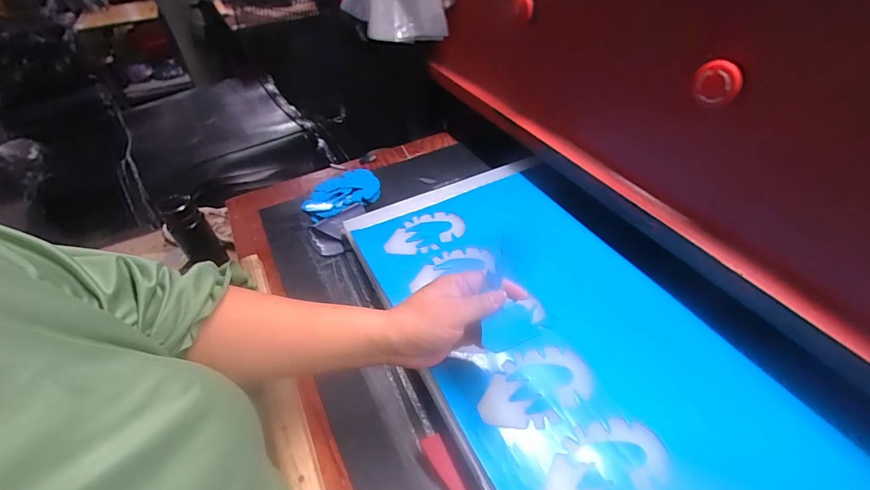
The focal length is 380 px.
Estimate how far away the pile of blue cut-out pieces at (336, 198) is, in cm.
67.0
